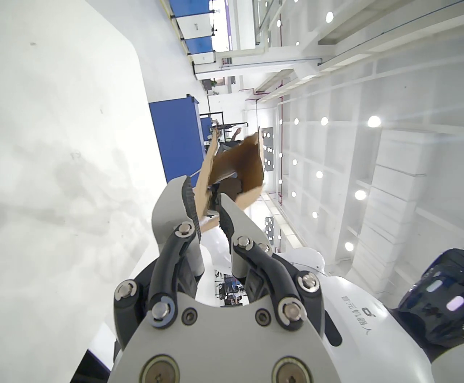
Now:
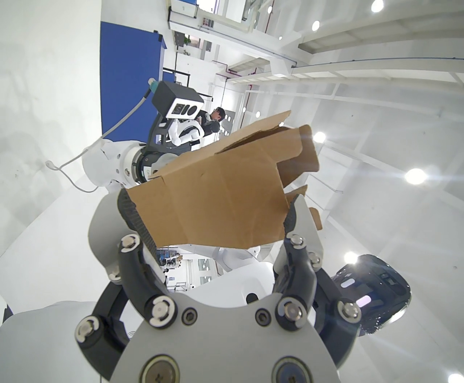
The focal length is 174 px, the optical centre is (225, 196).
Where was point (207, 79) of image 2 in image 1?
[239, 108]
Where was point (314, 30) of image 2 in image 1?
[330, 21]
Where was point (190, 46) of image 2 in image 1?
[217, 86]
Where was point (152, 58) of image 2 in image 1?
[189, 115]
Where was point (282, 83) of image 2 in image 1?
[313, 83]
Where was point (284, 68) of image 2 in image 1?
[310, 69]
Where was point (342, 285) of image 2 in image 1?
[428, 289]
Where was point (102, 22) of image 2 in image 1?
[149, 103]
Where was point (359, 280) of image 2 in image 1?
[449, 280]
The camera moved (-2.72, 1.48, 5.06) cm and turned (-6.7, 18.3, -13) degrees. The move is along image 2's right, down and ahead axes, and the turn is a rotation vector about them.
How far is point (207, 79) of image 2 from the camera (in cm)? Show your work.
In image 1: (239, 108)
Lens distortion: small
Corrected for the turn = (239, 108) rotated by (6.7, -18.3, 13) degrees = (206, 79)
Shift in x = 206 - 207 = -1 px, too small to triangulate
Depth: about 705.7 cm
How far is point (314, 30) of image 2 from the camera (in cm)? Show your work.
In image 1: (330, 21)
Lens distortion: too large to triangulate
Depth: about 438.9 cm
